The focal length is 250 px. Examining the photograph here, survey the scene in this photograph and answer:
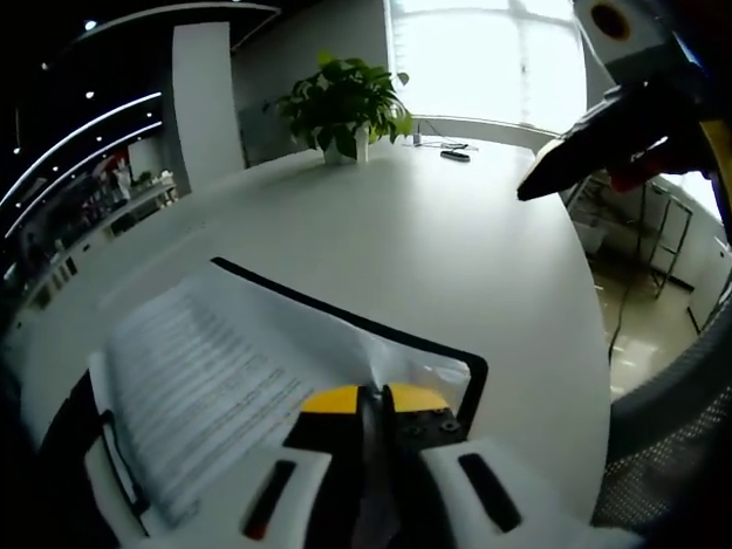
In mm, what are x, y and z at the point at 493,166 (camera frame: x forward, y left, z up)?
(585, -358, 305)

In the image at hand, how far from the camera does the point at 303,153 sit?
1048 millimetres

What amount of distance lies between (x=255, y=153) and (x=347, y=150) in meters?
3.144

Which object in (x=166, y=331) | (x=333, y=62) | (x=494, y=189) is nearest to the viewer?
(x=166, y=331)

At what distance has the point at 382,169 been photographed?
57.0cm

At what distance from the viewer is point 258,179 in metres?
0.676

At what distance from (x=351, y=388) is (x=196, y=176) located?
284.6cm

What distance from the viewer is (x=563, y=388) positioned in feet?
0.338

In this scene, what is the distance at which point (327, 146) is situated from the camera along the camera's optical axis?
604 millimetres

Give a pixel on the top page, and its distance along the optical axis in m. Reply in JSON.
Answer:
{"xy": [195, 379], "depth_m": 0.124}

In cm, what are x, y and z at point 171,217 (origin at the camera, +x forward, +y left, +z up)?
(53.0, 55.5, 16.2)

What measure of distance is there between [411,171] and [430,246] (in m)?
0.360

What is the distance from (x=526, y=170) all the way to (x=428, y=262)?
623mm

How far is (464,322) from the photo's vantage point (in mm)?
162

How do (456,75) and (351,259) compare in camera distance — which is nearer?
(351,259)

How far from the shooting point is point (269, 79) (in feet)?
7.489

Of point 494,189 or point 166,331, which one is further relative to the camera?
point 494,189

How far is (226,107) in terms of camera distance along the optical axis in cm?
196.4
